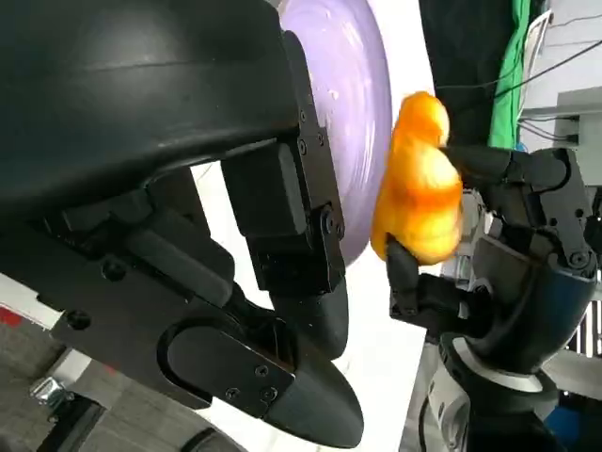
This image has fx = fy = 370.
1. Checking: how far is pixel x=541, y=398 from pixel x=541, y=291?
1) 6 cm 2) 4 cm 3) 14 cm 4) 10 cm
1
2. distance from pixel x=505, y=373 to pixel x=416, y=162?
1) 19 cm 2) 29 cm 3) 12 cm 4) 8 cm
3
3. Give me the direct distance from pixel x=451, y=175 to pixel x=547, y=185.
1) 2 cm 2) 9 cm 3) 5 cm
3
